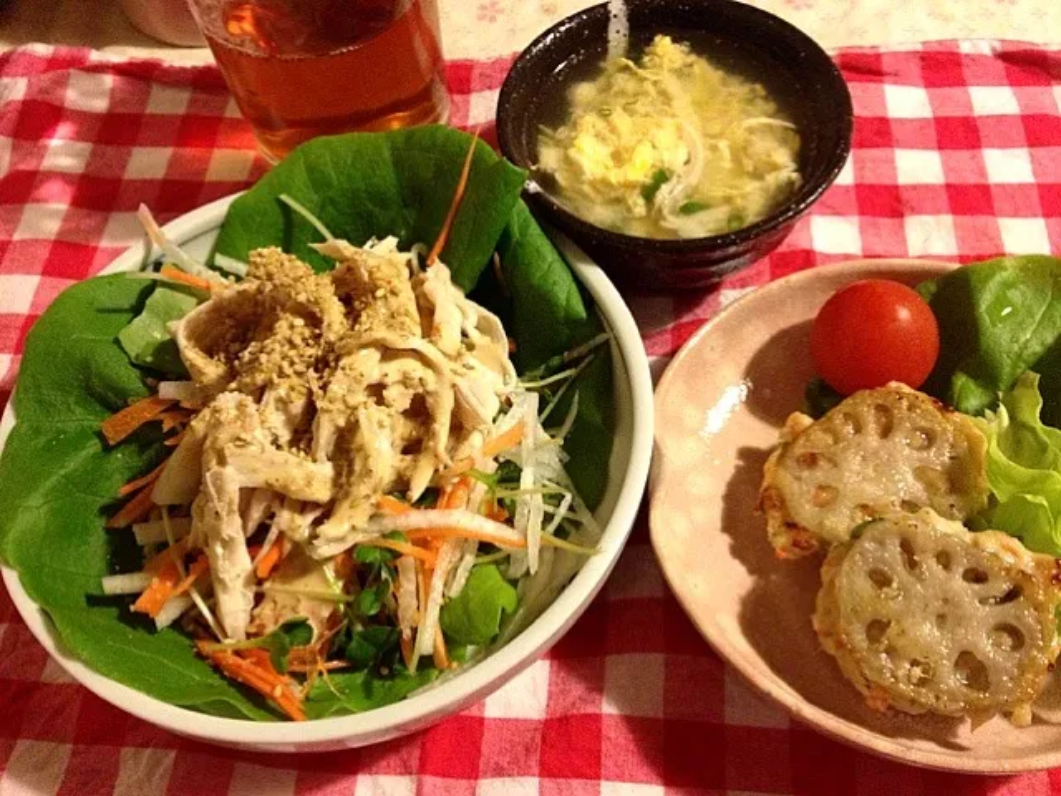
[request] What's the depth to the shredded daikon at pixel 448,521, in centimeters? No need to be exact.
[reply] 39 cm
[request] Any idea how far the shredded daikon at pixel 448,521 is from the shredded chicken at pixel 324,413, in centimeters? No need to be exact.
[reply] 4 cm
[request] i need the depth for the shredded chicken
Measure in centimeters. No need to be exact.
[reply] 38 cm
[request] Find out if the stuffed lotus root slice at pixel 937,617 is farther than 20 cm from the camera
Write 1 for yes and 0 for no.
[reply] 1
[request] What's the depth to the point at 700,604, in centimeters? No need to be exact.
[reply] 40 cm
